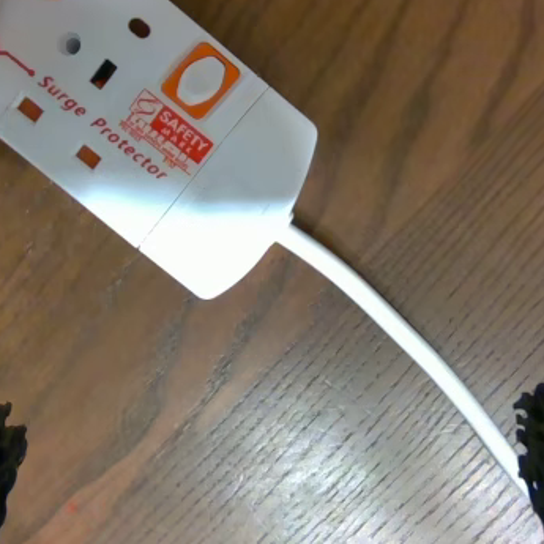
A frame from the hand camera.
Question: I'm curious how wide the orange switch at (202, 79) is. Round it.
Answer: Around 2 centimetres, I'd say.

